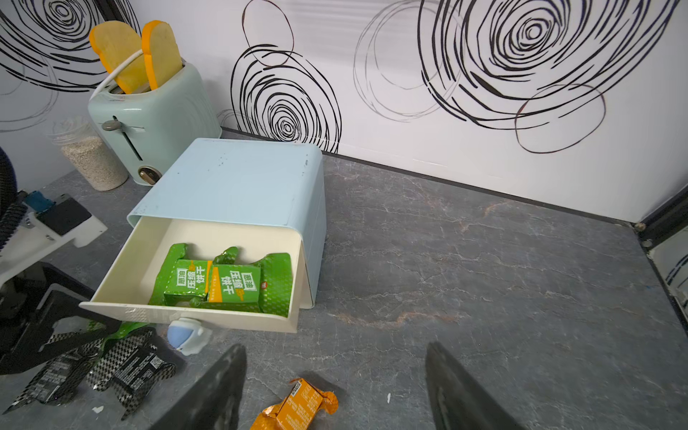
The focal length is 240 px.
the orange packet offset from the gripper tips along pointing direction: 71 mm
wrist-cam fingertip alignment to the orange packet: left 49 mm, then down 194 mm
